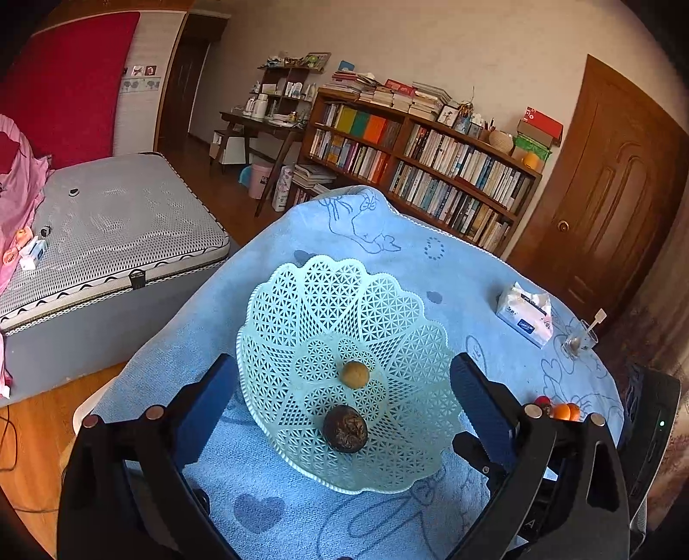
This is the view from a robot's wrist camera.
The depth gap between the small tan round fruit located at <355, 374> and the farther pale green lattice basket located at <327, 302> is 4 centimeters.
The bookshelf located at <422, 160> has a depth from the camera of 139 centimeters.
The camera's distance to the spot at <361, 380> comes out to 23 centimeters.
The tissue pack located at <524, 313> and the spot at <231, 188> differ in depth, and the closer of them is the tissue pack located at <524, 313>.
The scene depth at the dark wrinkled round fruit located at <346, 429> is 18 centimeters.
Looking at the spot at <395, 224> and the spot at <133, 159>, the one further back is the spot at <133, 159>.
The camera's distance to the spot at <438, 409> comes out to 22 centimeters.
